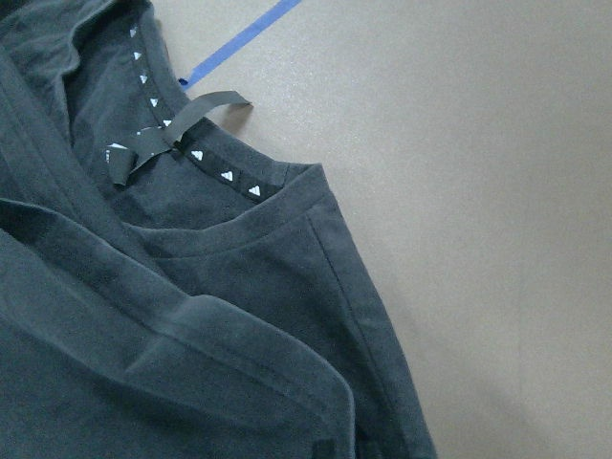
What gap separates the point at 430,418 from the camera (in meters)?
0.177

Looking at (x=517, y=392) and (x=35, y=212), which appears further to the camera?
(x=35, y=212)

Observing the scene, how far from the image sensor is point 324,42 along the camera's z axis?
0.255m

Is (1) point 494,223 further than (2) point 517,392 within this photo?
Yes

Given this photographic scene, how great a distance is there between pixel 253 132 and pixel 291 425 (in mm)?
150

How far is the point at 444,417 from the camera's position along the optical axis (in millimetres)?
176

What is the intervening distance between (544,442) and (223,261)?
153 millimetres

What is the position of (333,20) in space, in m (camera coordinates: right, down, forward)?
(0.015, -0.122, 0.259)

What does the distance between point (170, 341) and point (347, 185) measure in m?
0.110

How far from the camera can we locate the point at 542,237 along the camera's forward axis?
0.192 meters

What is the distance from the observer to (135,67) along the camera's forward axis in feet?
0.903

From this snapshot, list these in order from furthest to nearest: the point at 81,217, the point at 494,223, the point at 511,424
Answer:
the point at 81,217, the point at 494,223, the point at 511,424

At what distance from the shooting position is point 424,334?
0.620 ft

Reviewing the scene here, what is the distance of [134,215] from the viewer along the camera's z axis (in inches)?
9.32

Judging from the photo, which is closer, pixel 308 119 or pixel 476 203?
pixel 476 203

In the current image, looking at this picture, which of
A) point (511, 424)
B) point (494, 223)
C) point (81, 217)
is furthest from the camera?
point (81, 217)

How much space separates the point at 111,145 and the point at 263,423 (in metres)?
0.172

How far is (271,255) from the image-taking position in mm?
208

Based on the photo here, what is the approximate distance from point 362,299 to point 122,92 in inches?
7.67

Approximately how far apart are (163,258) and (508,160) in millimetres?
173

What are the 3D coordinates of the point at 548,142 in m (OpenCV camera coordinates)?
(0.113, -0.040, 0.206)

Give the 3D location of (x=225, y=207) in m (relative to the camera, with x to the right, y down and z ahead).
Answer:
(-0.042, -0.011, 0.227)

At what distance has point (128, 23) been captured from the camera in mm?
290
